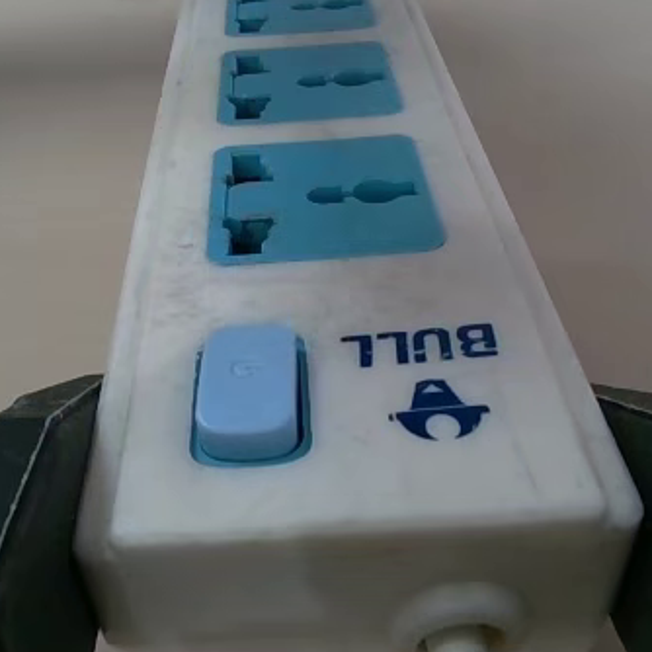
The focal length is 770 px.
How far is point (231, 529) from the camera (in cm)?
7.0
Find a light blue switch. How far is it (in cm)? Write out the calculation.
Location: (250, 393)
Opposite edges: (194, 394), (303, 394)
Apparent size = 303 − 194 = 109 px
Physical size ≈ 1.1 cm
Depth = focal length × physical size / apparent size = 770 × 1.1 / 109 = 7.8 cm
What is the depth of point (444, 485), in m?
0.071
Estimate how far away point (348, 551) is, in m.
0.070
